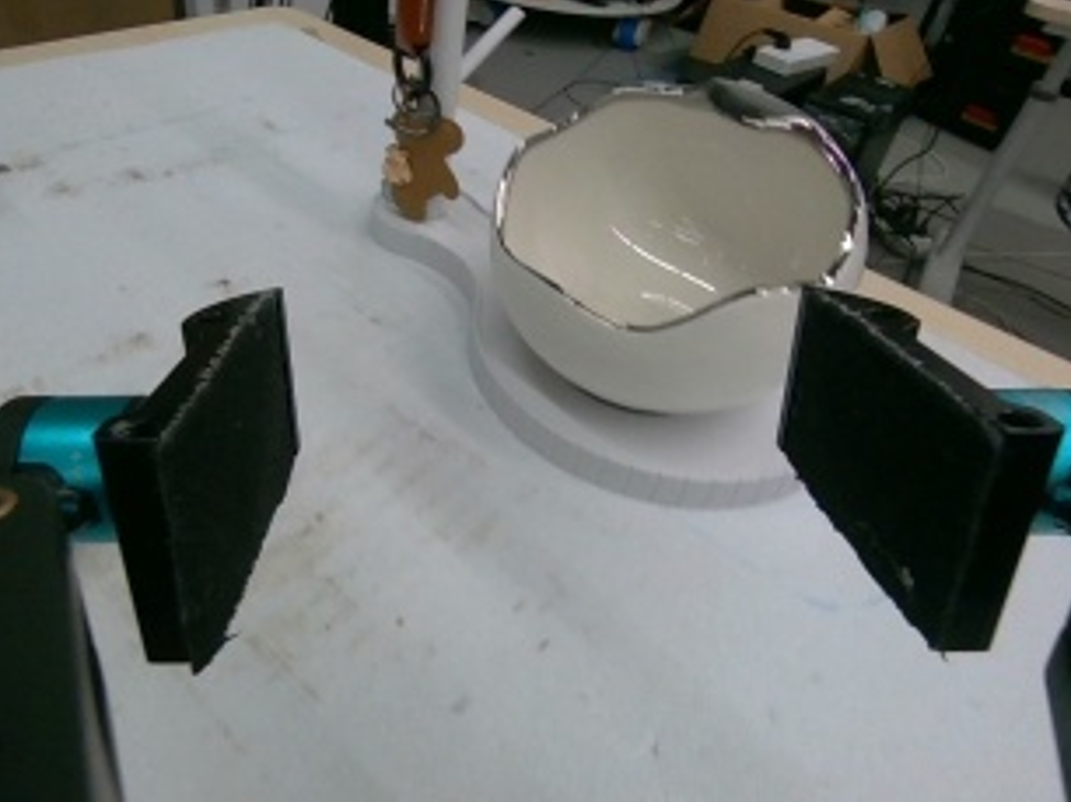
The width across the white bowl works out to 4.8 inches.
